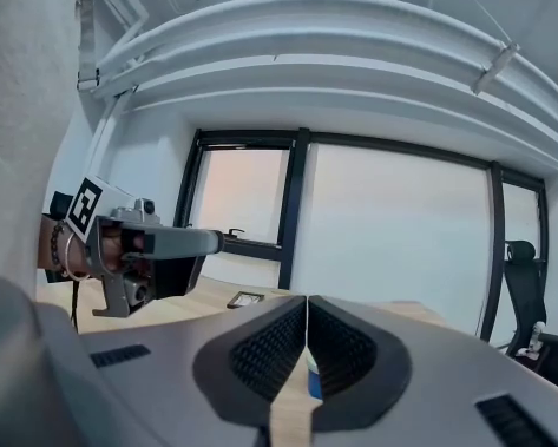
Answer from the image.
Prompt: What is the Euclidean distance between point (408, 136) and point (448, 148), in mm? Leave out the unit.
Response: 381

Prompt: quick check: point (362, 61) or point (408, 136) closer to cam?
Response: point (362, 61)

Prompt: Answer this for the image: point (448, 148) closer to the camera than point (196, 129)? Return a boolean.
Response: True

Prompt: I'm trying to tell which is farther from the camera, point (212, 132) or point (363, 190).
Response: point (212, 132)

